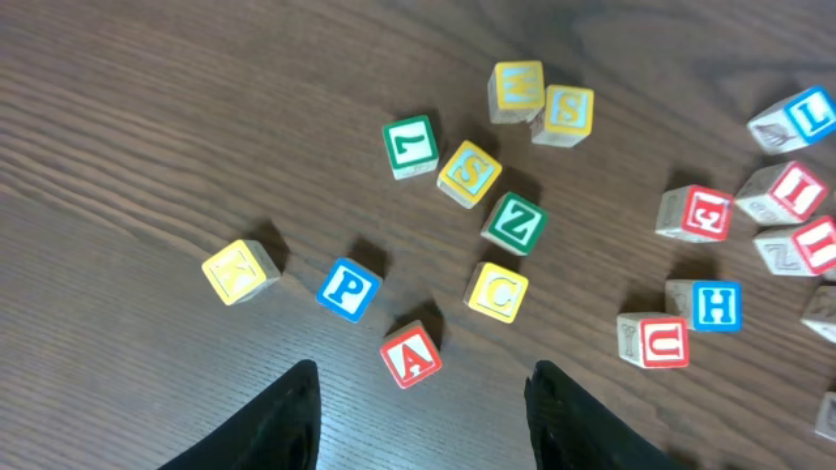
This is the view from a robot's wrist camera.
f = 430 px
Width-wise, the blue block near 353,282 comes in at 3.0 centimetres.
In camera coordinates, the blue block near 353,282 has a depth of 26.0 centimetres.
